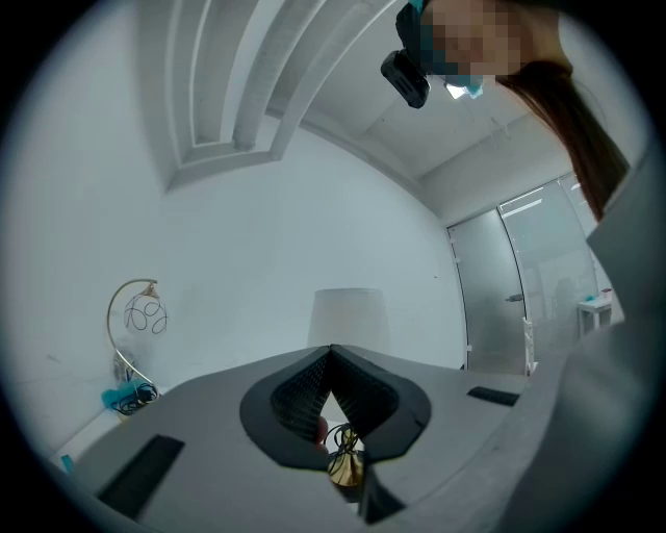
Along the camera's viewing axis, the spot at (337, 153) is 117.5 centimeters out.
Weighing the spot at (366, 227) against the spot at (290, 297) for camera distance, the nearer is the spot at (290, 297).
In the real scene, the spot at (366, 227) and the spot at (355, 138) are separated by 140.6 centimeters, point to point.
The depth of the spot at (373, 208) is 124.1 centimeters.
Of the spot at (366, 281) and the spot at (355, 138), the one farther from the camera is the spot at (355, 138).
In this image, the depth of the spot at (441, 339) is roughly 149.9 centimeters.
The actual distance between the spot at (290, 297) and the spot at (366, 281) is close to 51.4 centimeters.
